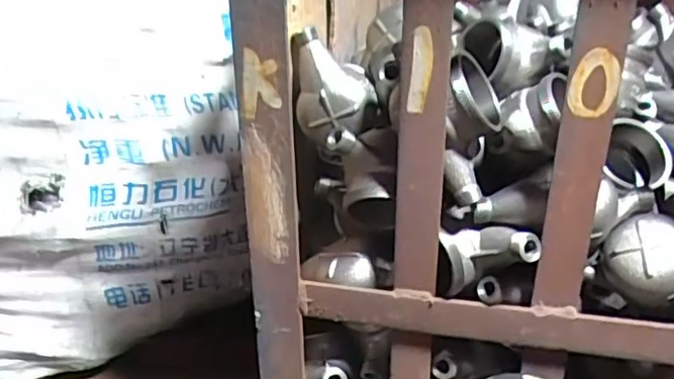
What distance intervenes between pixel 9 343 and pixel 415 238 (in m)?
0.630

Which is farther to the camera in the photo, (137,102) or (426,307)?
(137,102)

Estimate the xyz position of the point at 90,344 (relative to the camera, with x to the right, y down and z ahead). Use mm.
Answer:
(-361, 226, 940)

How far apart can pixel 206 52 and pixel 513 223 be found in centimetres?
47.7

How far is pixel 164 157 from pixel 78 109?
12.6cm

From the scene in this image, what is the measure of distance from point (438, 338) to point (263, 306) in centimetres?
18.2

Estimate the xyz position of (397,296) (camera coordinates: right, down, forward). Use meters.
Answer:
(0.059, 0.105, 0.627)

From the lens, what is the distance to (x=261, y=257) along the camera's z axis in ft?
2.098

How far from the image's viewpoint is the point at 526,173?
60.4 centimetres

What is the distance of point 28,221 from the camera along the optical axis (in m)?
0.809

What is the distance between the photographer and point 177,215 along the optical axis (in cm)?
90.7

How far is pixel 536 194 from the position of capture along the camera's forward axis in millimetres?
589

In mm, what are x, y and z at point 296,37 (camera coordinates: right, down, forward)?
(-41, -155, 656)

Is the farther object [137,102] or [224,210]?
[224,210]

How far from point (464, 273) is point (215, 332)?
57.9cm

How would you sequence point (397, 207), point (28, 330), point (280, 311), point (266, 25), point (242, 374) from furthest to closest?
point (242, 374)
point (28, 330)
point (280, 311)
point (397, 207)
point (266, 25)

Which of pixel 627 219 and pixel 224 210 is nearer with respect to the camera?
pixel 627 219

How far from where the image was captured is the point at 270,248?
63.1 cm

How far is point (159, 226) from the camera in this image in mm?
896

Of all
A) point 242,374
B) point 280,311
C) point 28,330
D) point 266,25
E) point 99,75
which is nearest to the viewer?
point 266,25

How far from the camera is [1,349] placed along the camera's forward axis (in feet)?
2.937

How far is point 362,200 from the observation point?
611mm

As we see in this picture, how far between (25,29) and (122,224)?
0.273 metres
